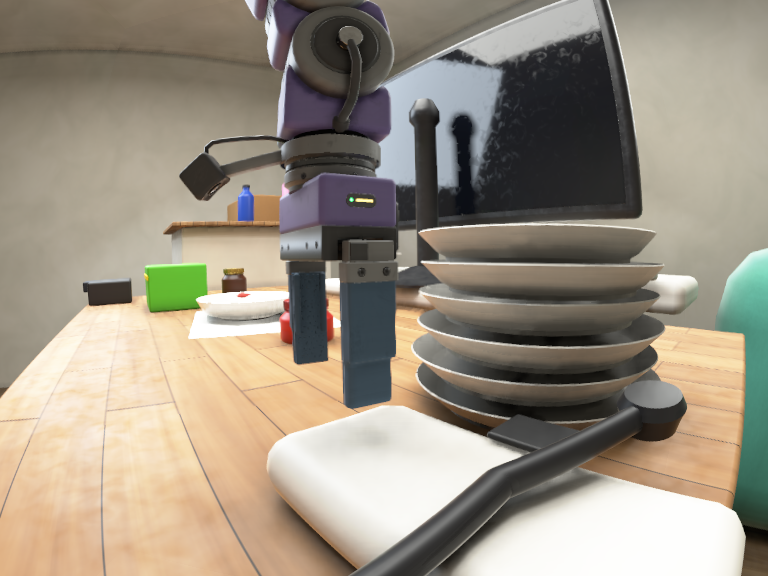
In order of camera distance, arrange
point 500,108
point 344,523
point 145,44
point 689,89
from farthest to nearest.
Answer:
point 145,44 > point 689,89 > point 500,108 > point 344,523

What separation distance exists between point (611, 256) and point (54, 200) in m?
3.31

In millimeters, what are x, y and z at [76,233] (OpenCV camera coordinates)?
(-2337, -414, 2241)

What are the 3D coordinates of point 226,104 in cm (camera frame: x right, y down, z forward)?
(-137.2, -159.8, 288.7)

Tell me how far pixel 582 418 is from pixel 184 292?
1.09 metres

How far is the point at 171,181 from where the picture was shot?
8.807 feet

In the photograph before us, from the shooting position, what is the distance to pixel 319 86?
0.21m

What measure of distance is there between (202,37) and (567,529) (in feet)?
11.27

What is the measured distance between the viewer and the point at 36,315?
2061mm

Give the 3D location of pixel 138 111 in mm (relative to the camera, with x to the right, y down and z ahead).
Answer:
(-1985, -1427, 2432)

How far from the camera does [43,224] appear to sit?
6.759ft

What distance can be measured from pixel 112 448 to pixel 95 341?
509 millimetres

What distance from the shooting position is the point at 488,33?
1.01 metres

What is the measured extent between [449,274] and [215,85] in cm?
339.6

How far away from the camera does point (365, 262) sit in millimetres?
204

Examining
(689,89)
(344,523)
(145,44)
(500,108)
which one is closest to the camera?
(344,523)

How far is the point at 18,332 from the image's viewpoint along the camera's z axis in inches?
77.21

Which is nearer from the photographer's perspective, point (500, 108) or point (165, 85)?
point (500, 108)

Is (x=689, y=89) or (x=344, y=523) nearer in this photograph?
(x=344, y=523)

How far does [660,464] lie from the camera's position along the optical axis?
21.2 cm

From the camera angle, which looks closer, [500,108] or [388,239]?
[388,239]

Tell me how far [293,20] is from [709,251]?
2.05 m

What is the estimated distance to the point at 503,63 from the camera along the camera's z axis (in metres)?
0.99
